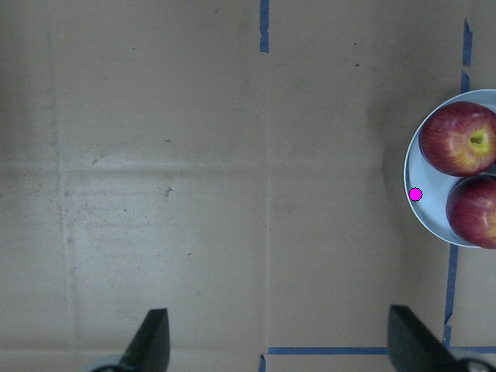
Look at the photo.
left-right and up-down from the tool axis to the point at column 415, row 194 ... 7.2 inches right / 0.8 inches up
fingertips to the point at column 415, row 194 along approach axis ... 10.7 inches
